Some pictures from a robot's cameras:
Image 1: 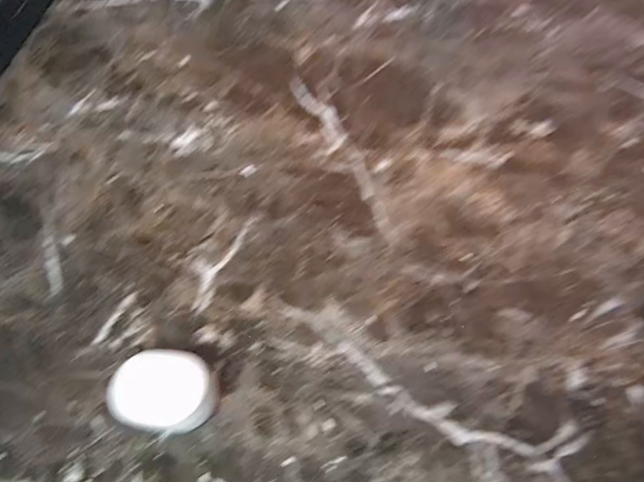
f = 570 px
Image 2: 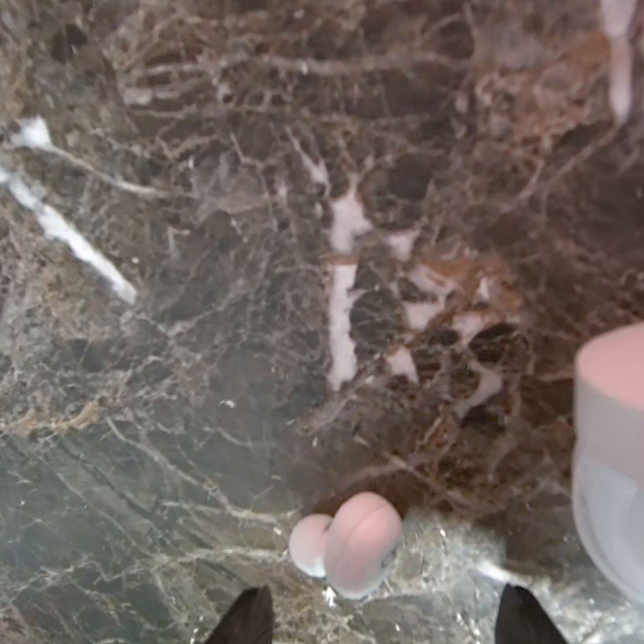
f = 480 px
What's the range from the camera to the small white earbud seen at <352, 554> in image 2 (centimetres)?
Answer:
approx. 10 cm
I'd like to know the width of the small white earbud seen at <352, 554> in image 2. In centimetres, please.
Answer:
approx. 2 cm
